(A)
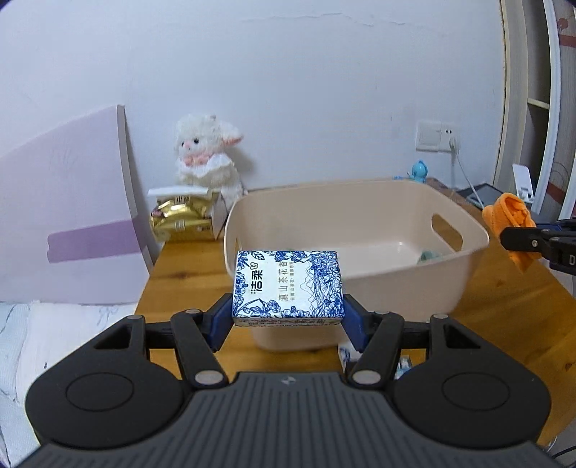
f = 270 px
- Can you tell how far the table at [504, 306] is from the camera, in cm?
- 29.3 cm
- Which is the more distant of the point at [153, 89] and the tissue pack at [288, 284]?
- the point at [153, 89]
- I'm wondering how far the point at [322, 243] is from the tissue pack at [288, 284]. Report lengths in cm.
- 29.0 cm
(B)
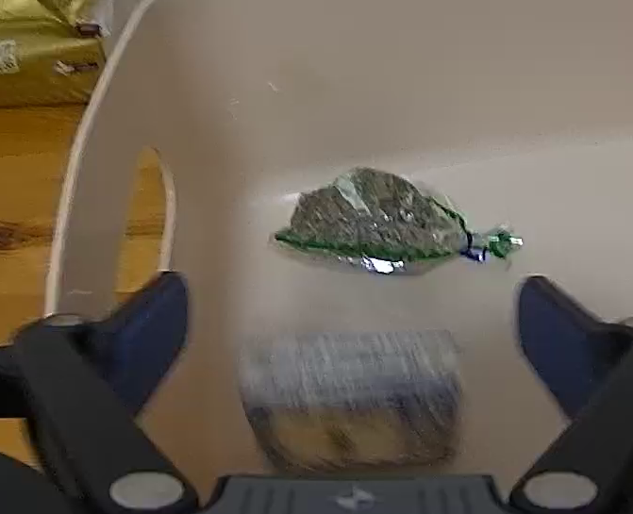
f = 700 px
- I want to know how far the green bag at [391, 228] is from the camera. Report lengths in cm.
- 27.4 cm
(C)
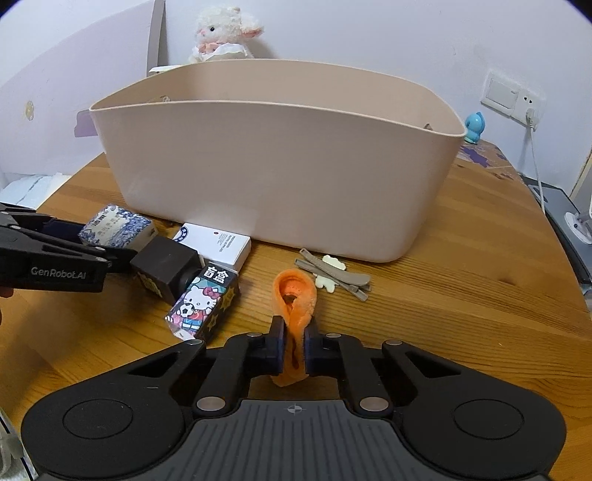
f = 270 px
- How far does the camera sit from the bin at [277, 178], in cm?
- 16.0 cm
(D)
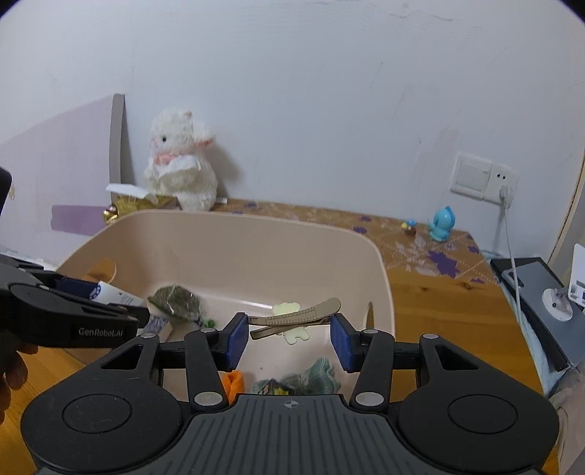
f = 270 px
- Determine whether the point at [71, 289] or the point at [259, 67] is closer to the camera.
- the point at [71, 289]
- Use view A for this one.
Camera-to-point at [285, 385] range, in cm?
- 5.8 cm
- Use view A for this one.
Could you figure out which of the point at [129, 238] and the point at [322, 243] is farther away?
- the point at [129, 238]
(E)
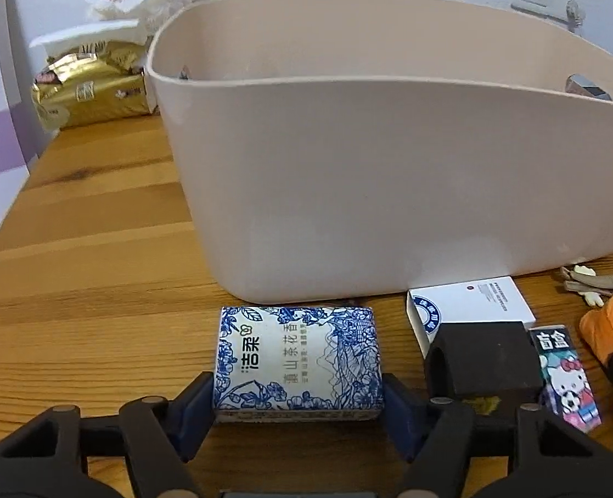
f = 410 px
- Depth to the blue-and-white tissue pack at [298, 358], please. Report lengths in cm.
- 14.2 cm
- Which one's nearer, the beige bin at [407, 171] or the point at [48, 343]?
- the beige bin at [407, 171]
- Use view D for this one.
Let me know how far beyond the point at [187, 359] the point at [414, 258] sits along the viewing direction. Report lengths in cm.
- 36.5 cm
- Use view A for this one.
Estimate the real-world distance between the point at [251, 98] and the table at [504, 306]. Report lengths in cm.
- 66.2 cm
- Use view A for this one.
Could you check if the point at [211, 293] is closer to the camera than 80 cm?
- yep
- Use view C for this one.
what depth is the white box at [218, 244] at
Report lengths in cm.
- 20.1 cm
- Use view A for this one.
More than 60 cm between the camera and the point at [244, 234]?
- nope
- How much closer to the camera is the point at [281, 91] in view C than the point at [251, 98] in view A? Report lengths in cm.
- 29.0 cm
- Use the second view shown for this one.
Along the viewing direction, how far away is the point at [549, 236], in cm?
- 28.5 cm
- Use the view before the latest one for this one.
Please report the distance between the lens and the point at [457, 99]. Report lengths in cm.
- 39.6 cm
